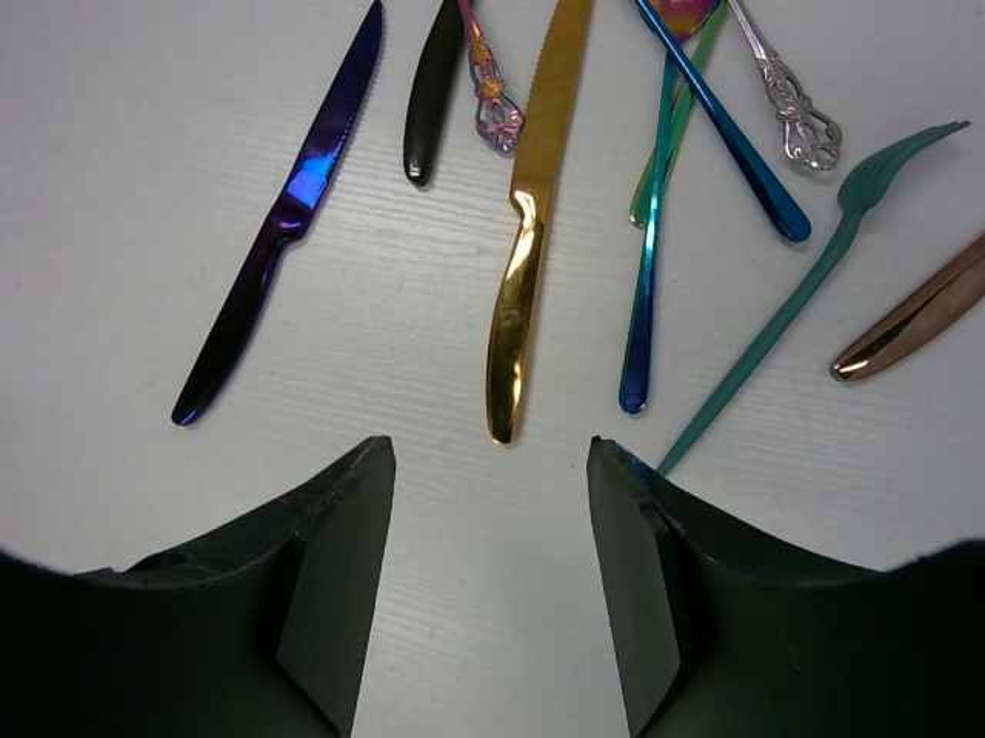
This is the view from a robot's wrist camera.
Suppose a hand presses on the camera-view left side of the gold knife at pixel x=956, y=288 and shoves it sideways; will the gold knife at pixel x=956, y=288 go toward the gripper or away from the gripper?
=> away from the gripper
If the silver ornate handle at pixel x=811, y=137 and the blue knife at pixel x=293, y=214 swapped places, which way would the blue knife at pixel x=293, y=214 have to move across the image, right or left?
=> right
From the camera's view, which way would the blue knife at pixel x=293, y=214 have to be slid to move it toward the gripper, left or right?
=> right
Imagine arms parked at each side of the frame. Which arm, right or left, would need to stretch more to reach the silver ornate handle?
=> left
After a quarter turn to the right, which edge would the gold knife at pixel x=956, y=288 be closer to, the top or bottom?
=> bottom
